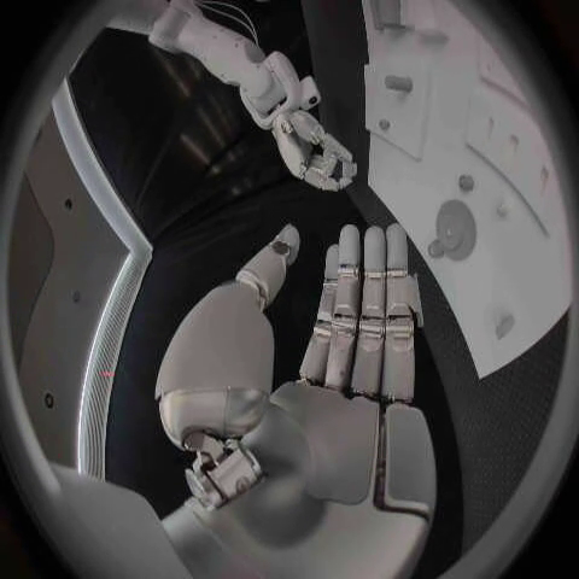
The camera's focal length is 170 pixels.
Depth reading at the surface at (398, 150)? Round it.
21 cm
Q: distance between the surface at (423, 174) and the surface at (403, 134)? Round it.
6 cm
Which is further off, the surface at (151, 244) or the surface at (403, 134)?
the surface at (151, 244)
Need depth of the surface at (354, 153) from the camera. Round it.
40 cm
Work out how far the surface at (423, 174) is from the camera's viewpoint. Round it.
18 cm
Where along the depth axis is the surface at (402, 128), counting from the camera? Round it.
17 cm
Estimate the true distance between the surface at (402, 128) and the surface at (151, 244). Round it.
213 cm
